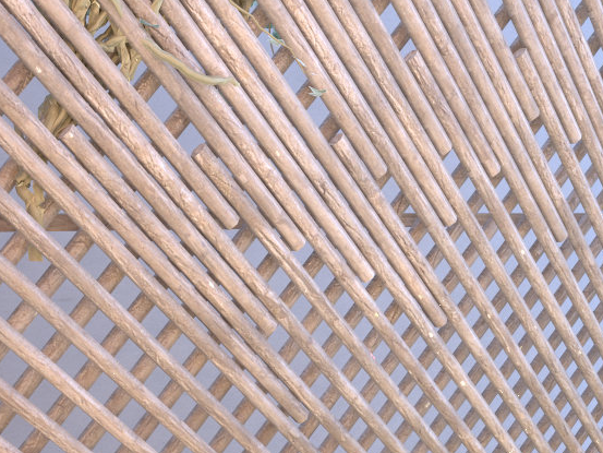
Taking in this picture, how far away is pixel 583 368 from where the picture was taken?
2418mm

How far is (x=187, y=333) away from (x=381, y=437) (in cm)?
56

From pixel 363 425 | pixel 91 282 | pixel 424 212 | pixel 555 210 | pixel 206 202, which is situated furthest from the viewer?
pixel 363 425

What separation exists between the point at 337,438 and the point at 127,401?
49 cm

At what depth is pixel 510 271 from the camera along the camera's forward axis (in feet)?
12.8

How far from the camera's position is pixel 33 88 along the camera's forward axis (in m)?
3.01

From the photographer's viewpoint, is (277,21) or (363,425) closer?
(277,21)

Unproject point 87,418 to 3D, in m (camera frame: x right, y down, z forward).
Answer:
(-0.74, 0.63, 3.09)

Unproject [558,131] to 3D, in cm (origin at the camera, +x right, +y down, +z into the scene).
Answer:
(59, -20, 228)

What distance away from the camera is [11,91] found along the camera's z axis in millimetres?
1578

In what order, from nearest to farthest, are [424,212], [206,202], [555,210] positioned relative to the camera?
[206,202] < [424,212] < [555,210]

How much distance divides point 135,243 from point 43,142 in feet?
0.71

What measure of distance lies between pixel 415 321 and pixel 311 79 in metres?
0.54

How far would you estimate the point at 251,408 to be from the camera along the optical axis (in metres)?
1.90

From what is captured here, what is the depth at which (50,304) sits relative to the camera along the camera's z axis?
63.1 inches

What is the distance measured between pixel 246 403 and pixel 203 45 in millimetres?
653

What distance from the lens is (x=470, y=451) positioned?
7.26ft

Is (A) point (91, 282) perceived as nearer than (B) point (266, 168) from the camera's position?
Yes

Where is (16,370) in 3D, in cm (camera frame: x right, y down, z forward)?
(-93, 45, 298)

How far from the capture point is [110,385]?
3125mm

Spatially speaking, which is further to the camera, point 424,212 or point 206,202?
point 424,212

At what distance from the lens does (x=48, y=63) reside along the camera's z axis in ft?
5.28

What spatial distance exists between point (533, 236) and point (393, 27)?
1.00m
